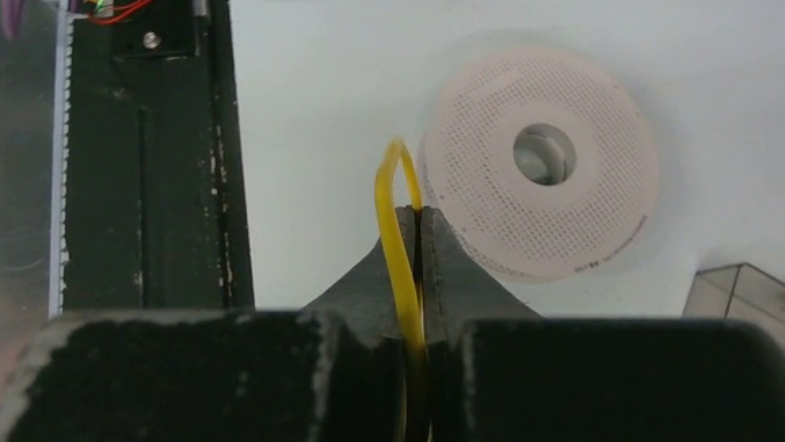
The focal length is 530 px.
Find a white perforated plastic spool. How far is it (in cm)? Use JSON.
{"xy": [533, 232], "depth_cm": 41.5}
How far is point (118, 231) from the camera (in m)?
0.429
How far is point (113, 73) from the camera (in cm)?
47.0
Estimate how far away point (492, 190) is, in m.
0.420
